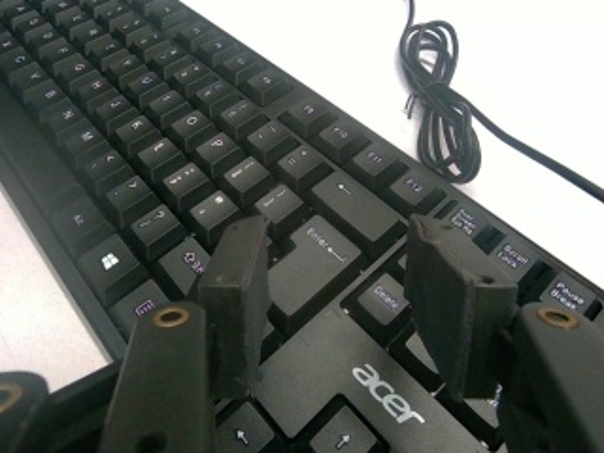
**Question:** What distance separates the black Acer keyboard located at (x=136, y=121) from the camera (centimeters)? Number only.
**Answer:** 17.4

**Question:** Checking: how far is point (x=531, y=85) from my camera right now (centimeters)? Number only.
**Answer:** 21.9

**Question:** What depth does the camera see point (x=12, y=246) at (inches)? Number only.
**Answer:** 6.5

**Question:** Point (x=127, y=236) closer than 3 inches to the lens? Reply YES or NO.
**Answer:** NO

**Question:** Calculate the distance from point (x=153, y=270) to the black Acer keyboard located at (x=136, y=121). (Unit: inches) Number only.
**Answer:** 2.9

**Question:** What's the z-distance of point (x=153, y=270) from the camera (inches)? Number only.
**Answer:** 5.4

